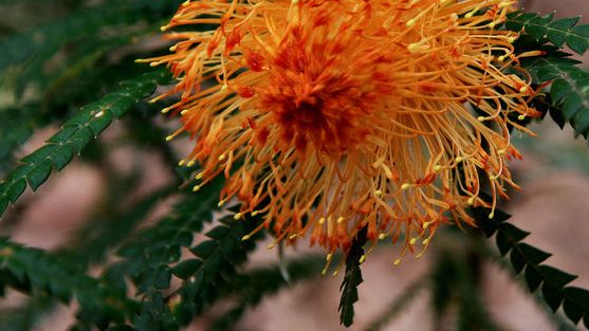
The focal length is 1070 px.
The flower center seen at (x=326, y=92) is approximately 18 mm in width.
In this image, the depth of the flower center seen at (x=326, y=92) is roughly 142 mm.
